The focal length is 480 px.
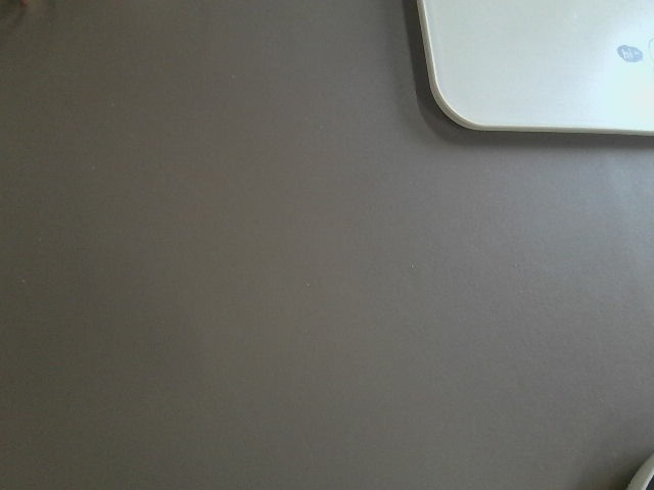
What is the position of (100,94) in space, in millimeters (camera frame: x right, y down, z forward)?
(-131, -89, 275)

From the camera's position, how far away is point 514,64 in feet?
1.172

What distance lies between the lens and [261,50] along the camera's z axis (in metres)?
0.309

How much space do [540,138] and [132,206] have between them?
289 mm

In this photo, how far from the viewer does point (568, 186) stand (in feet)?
1.160

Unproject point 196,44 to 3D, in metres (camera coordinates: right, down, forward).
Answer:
(-0.082, -0.128, 0.298)

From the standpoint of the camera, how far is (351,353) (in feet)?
0.926

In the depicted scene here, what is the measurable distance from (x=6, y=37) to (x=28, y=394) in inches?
7.81

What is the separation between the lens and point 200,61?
0.971ft

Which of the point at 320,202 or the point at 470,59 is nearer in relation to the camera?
the point at 320,202

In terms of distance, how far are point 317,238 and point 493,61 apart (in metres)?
0.195

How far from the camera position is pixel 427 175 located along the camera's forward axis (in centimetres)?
32.3

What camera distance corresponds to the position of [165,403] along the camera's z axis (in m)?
0.250

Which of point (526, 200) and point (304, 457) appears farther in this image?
point (526, 200)

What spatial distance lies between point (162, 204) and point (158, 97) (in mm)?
67

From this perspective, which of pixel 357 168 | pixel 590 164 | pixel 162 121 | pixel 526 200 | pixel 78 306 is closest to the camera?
pixel 78 306

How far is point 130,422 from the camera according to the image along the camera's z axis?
0.244m

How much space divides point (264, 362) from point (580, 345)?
0.717ft

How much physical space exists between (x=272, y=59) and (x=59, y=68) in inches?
4.93

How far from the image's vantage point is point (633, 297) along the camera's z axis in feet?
1.142

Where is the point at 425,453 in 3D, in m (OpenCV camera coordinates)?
(0.058, 0.122, 0.282)

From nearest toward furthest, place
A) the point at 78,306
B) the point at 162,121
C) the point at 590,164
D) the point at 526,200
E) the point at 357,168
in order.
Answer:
1. the point at 78,306
2. the point at 162,121
3. the point at 357,168
4. the point at 526,200
5. the point at 590,164

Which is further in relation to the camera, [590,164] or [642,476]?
[590,164]
